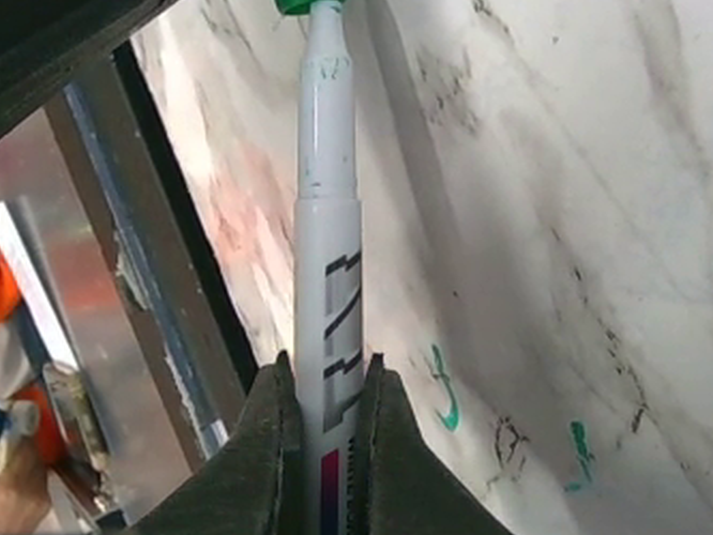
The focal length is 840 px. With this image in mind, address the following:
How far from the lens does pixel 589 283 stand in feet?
0.366

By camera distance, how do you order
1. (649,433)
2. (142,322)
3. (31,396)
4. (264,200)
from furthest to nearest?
(31,396)
(142,322)
(264,200)
(649,433)

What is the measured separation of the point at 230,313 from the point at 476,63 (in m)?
0.188

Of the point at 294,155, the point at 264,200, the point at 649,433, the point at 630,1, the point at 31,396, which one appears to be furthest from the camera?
the point at 31,396

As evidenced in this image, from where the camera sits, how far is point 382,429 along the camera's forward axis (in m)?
0.108

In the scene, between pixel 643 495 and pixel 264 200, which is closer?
pixel 643 495

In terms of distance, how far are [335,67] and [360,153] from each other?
0.034 m

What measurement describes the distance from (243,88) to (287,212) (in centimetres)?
3.0

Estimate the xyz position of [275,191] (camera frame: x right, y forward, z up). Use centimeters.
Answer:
(-1.9, 19.6, 1.8)

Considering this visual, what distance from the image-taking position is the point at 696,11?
0.272 feet

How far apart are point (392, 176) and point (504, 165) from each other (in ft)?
0.105

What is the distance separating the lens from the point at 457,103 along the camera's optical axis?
12.3 centimetres

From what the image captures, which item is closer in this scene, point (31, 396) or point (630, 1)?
point (630, 1)

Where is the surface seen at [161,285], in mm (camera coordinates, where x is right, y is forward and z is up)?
(-76, 330, -7)

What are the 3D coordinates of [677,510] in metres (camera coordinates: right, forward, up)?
(0.044, 0.112, -0.033)

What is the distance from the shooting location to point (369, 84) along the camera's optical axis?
5.60 inches

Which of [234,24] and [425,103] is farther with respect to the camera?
[234,24]

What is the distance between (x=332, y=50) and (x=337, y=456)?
58 millimetres

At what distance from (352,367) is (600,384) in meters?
0.035

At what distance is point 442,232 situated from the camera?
13.9 cm

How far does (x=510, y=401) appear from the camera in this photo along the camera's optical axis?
0.457 ft

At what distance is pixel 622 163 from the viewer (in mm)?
99

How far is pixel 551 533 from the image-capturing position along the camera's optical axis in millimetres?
143
